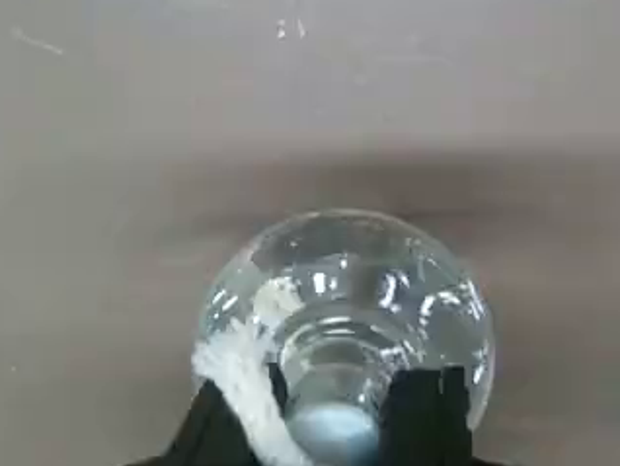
The depth at the point at <199, 291> is 0.245 m.
The point at <131, 207> is at a depth of 0.242 m.
From the point at <88, 328> to the point at <595, 168> it is 0.168 m.
The point at <346, 176> is at a depth of 0.233 m.
From where the picture was taken, the point at <88, 328> is about 0.252 m away.
The distance between the camera and the point at <574, 320> comes out to 0.235 m.
The point at <199, 291> and the point at <145, 217> are 0.029 m apart.
